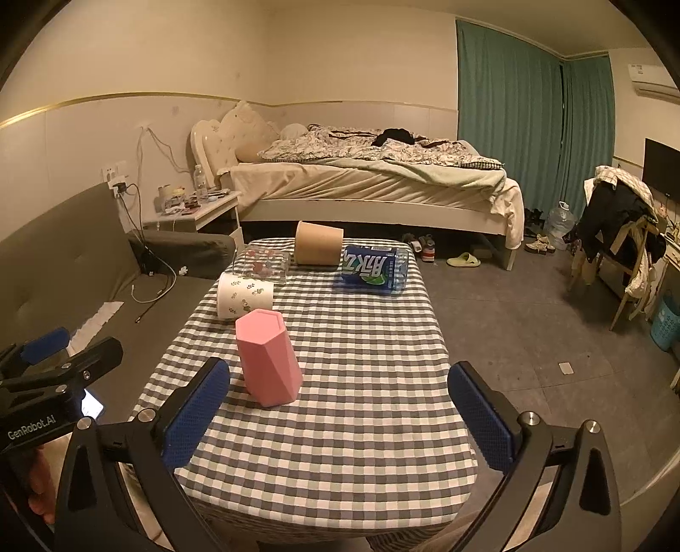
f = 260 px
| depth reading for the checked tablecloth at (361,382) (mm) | 290 |
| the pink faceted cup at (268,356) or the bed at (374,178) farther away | bed |
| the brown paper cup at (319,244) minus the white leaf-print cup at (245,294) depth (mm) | 128 |
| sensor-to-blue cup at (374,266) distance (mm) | 423 |
